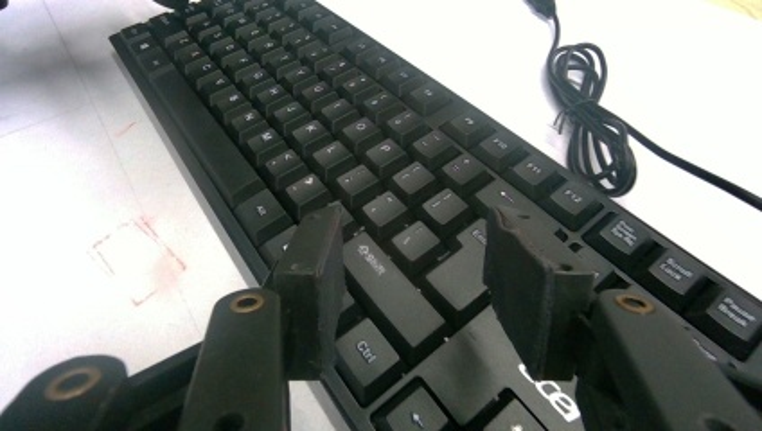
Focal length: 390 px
Looking at the Ctrl key at pixel (369, 363), how wide is it? Tell me briefly.
2 centimetres, roughly.
Give me the direct distance from the Ctrl key at pixel (369, 363) to the keyboard at pixel (310, 124). Tell me briefly.
Around 11 centimetres.
